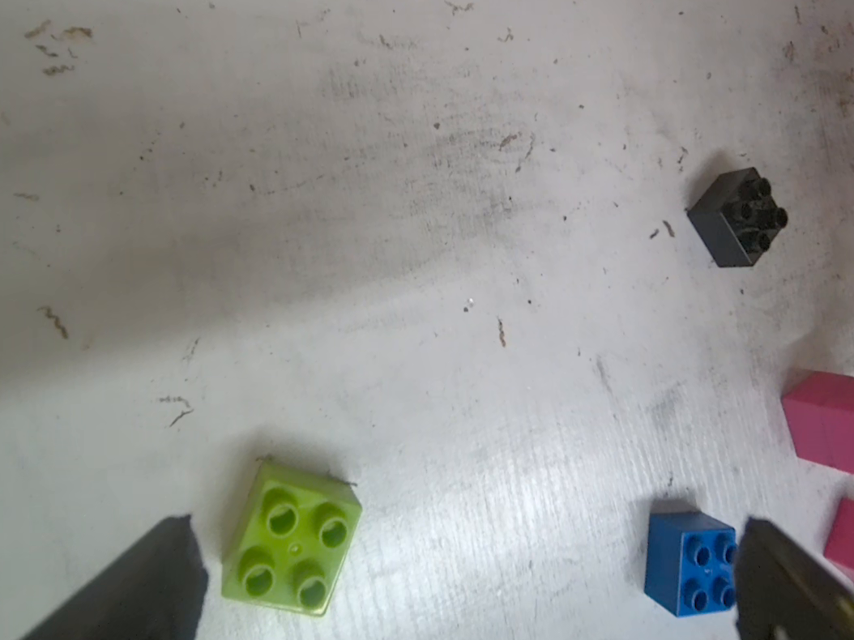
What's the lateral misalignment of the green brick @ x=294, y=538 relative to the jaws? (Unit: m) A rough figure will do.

left by 0.05

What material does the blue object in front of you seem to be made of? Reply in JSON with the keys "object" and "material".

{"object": "blue toy brick", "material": "plastic"}

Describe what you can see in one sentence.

Several toy building bricks in lime green, blue, black and pink are spread out on a scuffed, pale surface, with the dark tips of the gripper showing at the lower edges.

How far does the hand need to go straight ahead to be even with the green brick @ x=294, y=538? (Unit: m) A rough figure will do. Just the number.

0.04

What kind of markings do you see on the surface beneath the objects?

Dark scuffs and small brownish specks

